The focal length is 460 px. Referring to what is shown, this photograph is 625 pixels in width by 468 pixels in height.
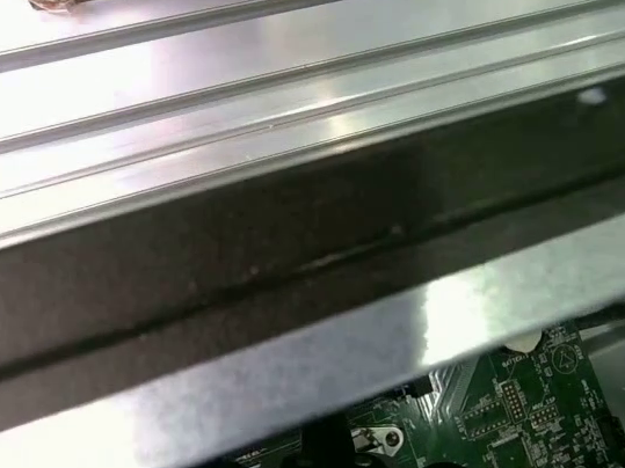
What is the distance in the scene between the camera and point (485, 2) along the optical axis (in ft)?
0.82

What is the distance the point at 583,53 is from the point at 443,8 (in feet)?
0.27

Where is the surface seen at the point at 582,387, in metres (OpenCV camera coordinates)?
(0.117, 0.067, 0.199)

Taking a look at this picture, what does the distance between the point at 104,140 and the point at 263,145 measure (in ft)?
0.23

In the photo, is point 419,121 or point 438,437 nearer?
point 438,437

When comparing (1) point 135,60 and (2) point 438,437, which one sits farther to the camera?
(1) point 135,60

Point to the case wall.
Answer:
[335, 349]

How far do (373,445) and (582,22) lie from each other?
0.25 m

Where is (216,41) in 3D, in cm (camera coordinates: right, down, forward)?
(-4.6, -9.2, 22.0)

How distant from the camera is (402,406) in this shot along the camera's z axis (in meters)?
0.18

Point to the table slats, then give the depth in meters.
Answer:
(218, 95), 0.216 meters

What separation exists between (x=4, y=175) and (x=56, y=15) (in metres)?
0.08

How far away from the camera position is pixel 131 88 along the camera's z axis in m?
0.21

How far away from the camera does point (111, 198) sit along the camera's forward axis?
0.658 ft

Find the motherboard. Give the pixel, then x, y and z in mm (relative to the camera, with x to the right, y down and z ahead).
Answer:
[531, 402], at (92, 71, 194)

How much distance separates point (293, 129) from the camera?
0.721ft

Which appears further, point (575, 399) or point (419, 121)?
point (419, 121)

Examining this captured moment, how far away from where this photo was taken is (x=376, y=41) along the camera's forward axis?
234mm

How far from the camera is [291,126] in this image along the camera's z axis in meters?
0.22

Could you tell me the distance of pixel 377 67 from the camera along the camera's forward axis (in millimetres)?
233
